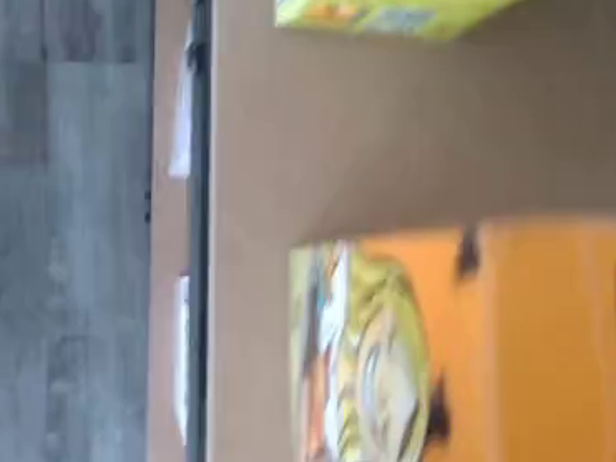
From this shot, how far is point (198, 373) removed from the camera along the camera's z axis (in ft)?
0.898

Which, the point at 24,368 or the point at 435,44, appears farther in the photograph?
the point at 24,368

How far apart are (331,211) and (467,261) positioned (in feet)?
0.470

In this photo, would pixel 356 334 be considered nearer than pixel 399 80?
Yes

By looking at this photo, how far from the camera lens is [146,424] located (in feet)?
3.124

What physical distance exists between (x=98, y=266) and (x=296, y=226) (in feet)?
2.367

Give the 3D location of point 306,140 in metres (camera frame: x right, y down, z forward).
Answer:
(0.000, -0.024, 0.262)

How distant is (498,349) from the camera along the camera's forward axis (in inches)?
4.46

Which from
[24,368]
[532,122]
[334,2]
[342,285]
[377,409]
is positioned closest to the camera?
[377,409]

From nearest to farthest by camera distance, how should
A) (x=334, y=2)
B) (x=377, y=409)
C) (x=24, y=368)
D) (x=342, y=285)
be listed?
(x=377, y=409) → (x=342, y=285) → (x=334, y=2) → (x=24, y=368)

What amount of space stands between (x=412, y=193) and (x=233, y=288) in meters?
0.054

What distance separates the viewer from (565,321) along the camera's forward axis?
11.4cm

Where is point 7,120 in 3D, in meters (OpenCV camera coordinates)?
(-0.287, -0.105, 0.945)

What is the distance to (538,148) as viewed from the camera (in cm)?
27.4

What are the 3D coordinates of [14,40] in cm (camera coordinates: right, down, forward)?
(-28.2, -18.2, 95.0)

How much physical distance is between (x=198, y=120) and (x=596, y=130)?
0.110 meters

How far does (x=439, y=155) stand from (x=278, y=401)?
0.255 feet

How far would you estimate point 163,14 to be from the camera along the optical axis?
90.3cm

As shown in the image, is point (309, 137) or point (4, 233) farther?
point (4, 233)

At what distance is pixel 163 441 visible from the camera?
88.6 centimetres

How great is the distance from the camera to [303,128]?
0.262 m

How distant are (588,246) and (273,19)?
0.537 feet

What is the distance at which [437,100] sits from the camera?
26.9cm
